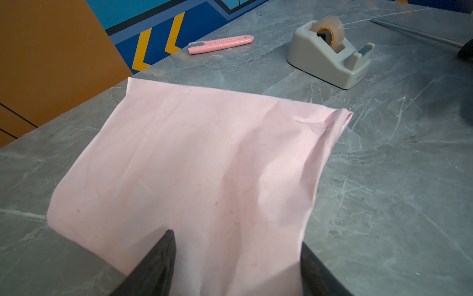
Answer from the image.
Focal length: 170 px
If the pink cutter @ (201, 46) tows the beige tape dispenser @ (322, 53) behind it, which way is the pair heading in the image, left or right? left
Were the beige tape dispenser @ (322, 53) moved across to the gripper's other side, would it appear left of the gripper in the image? yes
